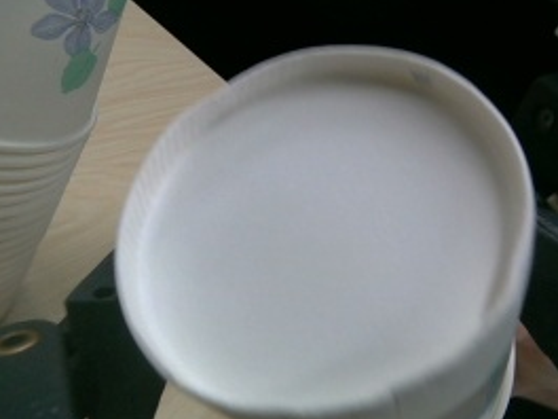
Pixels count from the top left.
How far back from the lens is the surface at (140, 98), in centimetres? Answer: 41.1cm
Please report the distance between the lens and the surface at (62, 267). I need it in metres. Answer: 0.237m
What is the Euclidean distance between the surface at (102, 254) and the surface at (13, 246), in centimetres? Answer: 9.2cm
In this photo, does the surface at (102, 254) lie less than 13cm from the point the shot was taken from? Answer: no
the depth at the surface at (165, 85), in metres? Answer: 0.459m
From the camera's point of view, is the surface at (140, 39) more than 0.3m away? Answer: yes
